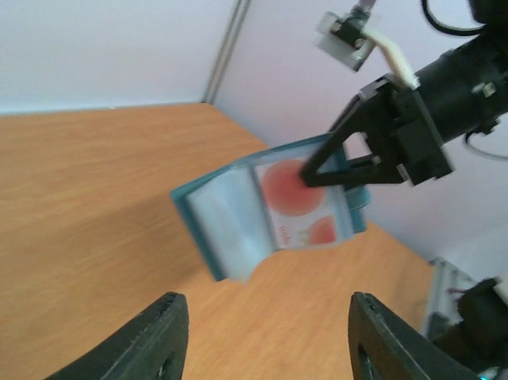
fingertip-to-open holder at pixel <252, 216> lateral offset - 1.6 centimetres left
